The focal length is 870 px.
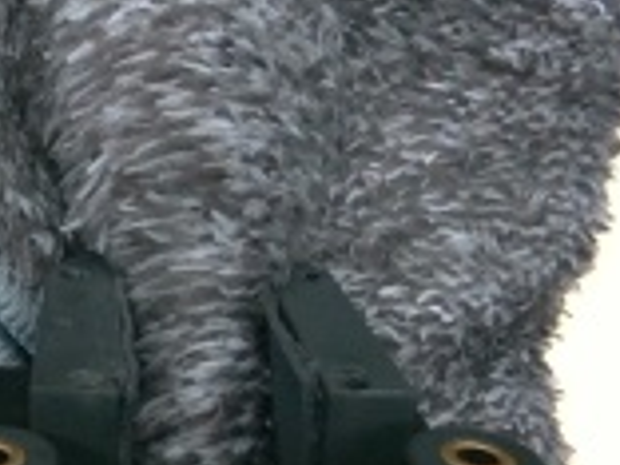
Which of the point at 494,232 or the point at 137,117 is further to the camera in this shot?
the point at 494,232

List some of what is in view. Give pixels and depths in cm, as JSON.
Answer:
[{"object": "grey cloth", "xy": [220, 89], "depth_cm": 9.6}]

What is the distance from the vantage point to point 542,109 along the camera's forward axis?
125 mm

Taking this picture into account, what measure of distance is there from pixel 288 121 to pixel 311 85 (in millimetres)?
10

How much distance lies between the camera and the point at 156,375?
0.088 meters

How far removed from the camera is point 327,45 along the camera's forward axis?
0.382 ft

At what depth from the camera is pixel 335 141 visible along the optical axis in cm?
11.3

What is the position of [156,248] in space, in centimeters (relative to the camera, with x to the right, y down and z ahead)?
(-1.6, 0.2, 9.1)

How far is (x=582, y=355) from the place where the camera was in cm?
26.4

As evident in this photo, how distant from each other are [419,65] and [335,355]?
0.057 m

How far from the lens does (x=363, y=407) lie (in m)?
0.076

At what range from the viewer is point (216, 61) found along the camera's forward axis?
0.316ft

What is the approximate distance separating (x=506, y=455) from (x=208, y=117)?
4.5 cm

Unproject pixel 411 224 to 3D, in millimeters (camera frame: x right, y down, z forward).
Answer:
(12, -1, 110)

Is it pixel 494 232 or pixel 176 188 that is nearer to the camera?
pixel 176 188

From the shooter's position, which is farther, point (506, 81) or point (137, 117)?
point (506, 81)

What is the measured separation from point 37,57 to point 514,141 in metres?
0.063

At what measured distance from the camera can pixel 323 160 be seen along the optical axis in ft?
0.358
